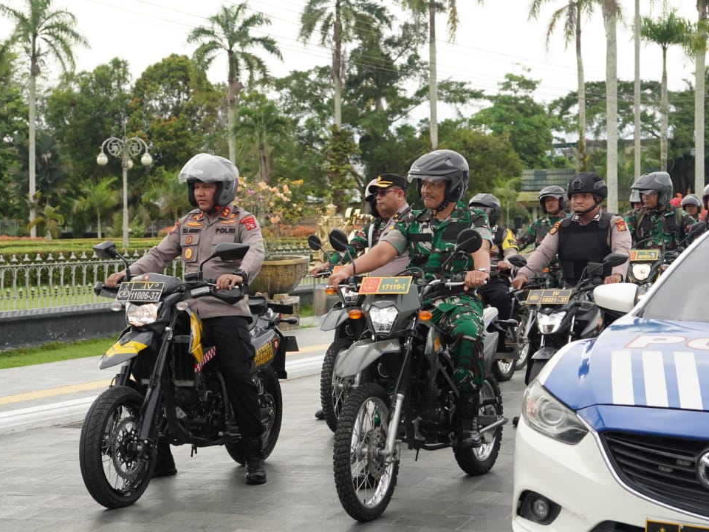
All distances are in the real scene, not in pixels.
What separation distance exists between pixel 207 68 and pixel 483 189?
19305 mm

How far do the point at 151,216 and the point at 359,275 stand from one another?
55.8 m

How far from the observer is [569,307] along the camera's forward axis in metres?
8.06

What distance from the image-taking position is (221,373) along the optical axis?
6.11 metres

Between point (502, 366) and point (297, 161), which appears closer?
point (502, 366)

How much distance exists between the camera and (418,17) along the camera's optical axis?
46.6 meters

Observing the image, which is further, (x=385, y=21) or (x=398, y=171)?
(x=398, y=171)

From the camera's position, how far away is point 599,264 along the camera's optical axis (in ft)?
25.2

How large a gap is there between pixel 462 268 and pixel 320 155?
5403 cm

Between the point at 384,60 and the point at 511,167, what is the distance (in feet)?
32.9

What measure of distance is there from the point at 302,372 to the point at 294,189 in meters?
44.7

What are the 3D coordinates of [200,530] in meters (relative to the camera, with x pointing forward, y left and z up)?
(5.20, 0.79, -1.35)

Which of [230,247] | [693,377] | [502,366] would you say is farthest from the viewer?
[502,366]

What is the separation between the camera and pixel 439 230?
6.22 meters

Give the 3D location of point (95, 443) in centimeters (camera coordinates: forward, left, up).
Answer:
(520, 132, -91)

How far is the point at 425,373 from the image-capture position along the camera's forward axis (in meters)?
5.73

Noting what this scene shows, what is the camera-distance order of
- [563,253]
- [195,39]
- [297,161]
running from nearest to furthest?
[563,253]
[195,39]
[297,161]

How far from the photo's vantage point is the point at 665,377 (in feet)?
12.4

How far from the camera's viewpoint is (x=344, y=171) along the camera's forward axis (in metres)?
49.1

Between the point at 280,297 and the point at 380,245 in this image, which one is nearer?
the point at 380,245

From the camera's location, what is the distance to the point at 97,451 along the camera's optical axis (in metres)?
5.21

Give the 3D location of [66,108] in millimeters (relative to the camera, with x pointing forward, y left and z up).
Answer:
(67094, 19002, 10341)

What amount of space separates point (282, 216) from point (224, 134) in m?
41.6
